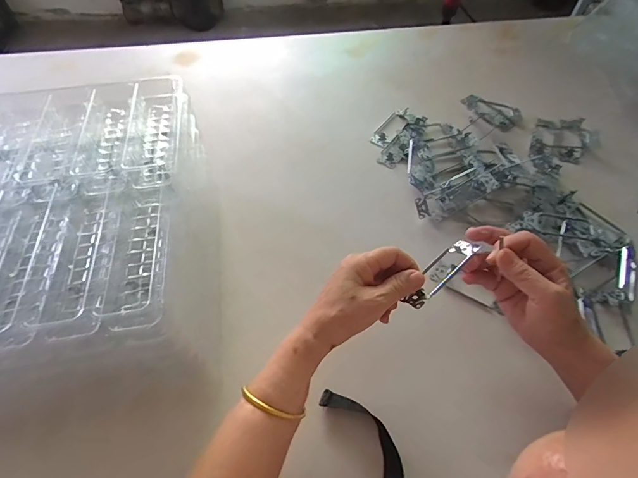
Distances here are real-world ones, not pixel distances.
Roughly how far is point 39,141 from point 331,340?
42.0 centimetres

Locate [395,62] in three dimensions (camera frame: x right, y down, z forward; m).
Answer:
(0.161, -0.372, 0.837)

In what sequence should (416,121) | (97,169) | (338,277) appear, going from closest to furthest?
1. (338,277)
2. (97,169)
3. (416,121)

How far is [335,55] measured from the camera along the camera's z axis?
0.838 m

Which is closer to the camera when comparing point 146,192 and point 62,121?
point 146,192

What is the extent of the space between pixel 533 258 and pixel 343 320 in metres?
0.216

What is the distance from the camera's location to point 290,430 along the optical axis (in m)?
0.372

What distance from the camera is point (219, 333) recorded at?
50.4cm

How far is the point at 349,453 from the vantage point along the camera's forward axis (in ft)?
1.396

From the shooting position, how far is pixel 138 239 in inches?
15.54

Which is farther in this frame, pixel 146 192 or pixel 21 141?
pixel 21 141

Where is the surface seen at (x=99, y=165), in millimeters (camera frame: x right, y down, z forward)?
(-247, -82, 447)

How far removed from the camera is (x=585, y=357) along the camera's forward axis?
0.400 meters

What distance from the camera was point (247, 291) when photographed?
0.555 m

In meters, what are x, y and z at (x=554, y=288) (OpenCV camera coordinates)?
(0.231, 0.048, 0.389)

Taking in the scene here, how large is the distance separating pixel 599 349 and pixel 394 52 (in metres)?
0.687

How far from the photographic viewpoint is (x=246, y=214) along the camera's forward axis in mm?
640

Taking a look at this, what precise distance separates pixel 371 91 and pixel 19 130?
0.563 meters

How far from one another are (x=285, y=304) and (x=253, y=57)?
1.925ft

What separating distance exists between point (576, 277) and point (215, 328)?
0.489 metres

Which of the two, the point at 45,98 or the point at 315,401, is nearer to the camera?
the point at 315,401

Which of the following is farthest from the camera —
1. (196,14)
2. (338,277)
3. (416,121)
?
(196,14)

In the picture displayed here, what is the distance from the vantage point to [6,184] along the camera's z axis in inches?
17.07
